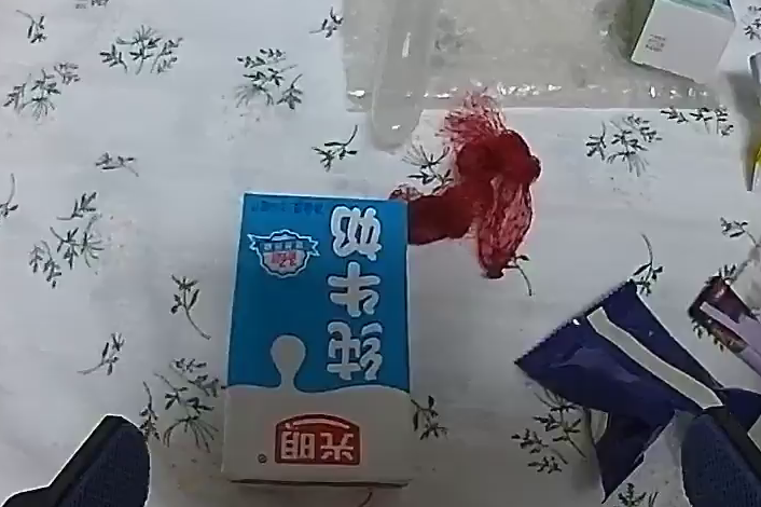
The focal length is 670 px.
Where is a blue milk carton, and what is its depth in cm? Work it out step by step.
Pixel: (320, 408)
Endpoints: (229, 337), (407, 340)
Size in the image = sqrt((407 - 229)^2 + (340 - 337)^2) = 178 px
True size: about 6.3 cm
Distance = focal length * true size / size in the image = 670 * 6.3 / 178 = 23.7 cm
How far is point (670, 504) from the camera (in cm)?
25.3
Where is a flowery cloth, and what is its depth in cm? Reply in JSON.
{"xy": [140, 67], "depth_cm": 32.9}
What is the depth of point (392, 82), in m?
0.340
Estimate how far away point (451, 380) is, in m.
0.272
